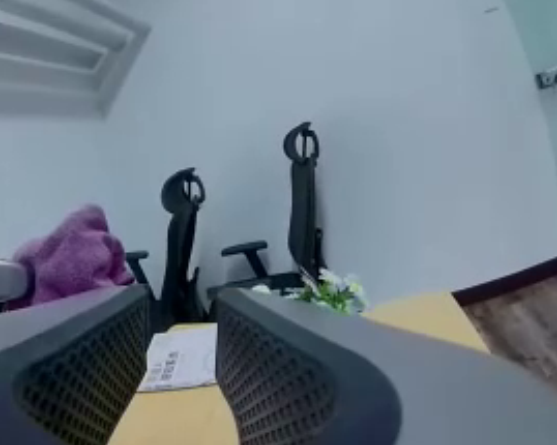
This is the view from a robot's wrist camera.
Q1. Find the cloth and give the pixel.
A1. (67,249)

Q2. How much distance separates the camera from the surface at (203,15) (meters)? Roughly is fine.
A2. 1.5m

Q3. Find the distance between the surface at (340,203) and the surface at (65,257). (in meters) Roughly is fine.
A3. 1.5m

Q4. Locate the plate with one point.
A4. I can't spot any plate.

